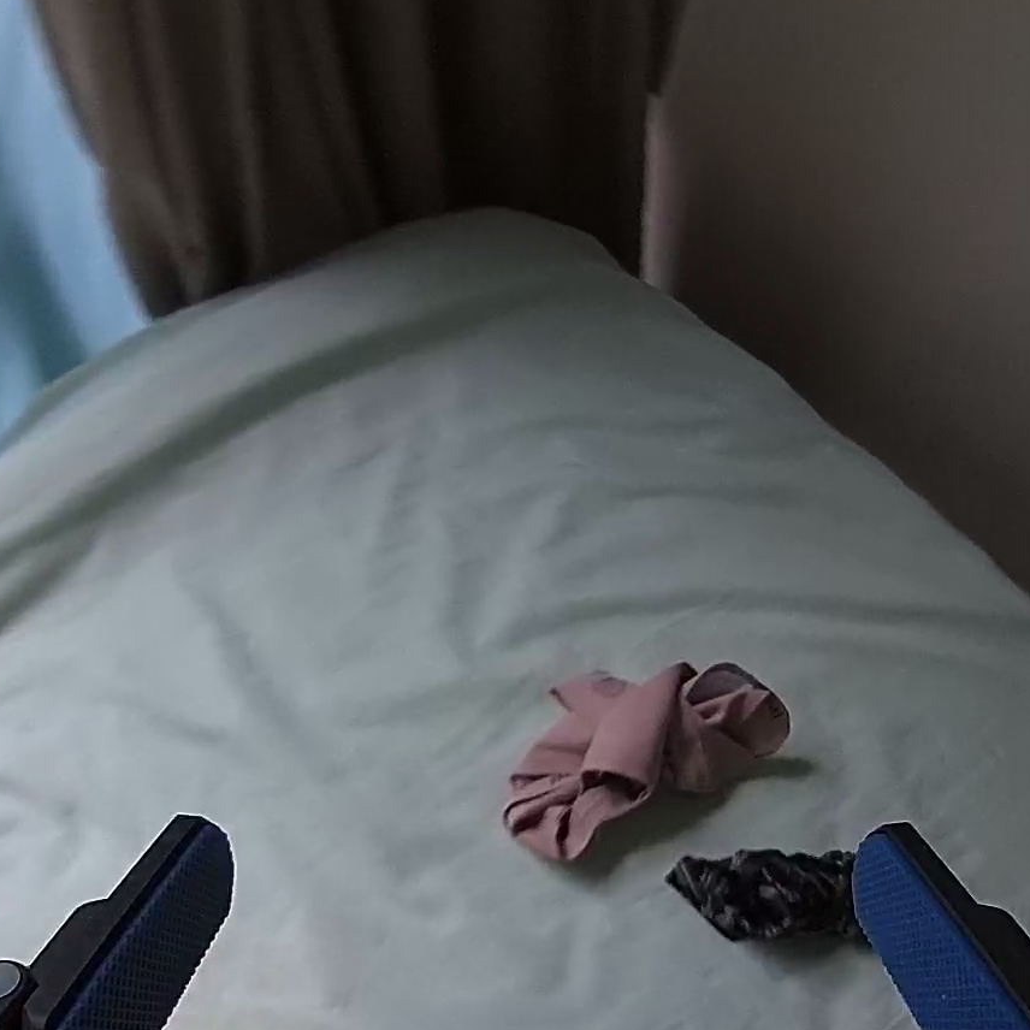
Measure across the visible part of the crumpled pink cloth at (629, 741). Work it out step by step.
Actual span ≈ 13.5 cm
Edges: (504, 804), (756, 679)
Apparent span = √((756 - 504)² + (804 - 679)²) = 281 px
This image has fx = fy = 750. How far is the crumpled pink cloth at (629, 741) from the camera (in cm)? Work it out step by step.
Distance from the camera = focal length · actual span / apparent span = 750 · 13.5 / 281 = 36.0 cm
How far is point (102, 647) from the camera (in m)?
0.414
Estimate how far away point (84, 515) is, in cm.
44.0
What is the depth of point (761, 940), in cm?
32.9
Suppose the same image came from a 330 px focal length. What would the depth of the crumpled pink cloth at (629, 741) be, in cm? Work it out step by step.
Distance from the camera = focal length · actual span / apparent span = 330 · 13.5 / 281 = 15.9 cm
